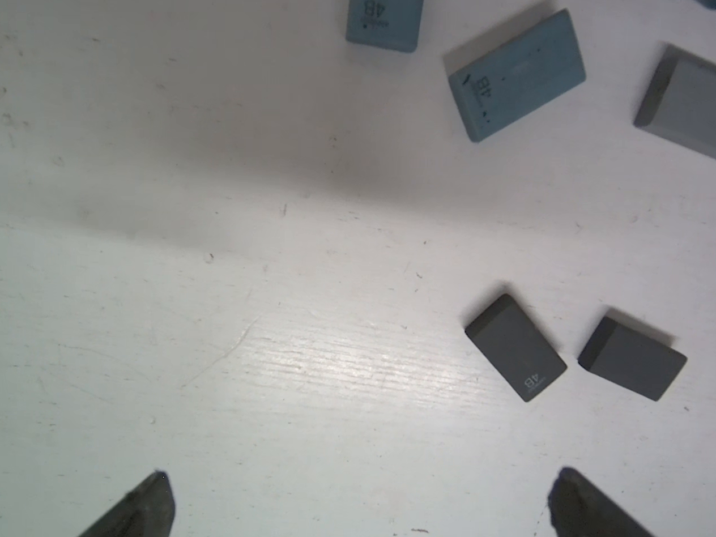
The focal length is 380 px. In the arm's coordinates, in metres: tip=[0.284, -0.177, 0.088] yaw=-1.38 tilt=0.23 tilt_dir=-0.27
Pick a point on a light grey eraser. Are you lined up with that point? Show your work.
Light grey eraser: at (701, 102)
Going straight down, the gripper lands at: (346, 346)
Offset right in the image ~ 0.137 m
Offset up in the image ~ 0.095 m
Image right, in the arm's axes = (cos(yaw), sin(yaw)) = (cos(-1.38), sin(-1.38)) = (0.190, -0.982)
Image up, in the arm's axes = (-sin(yaw), cos(yaw)) = (0.982, 0.190)
Move = offset right * image right + offset up * image up = 0.137 * (0.190, -0.982) + 0.095 * (0.982, 0.190) = (0.119, -0.116) m
New position = tip + move = (0.284, -0.177) + (0.119, -0.116) = (0.403, -0.293) m
Length of the move = sqrt(0.119**2 + (-0.116)**2) = 0.166 m
Lined up (within 0.02 m)? 0.166 >= 0.02, so no
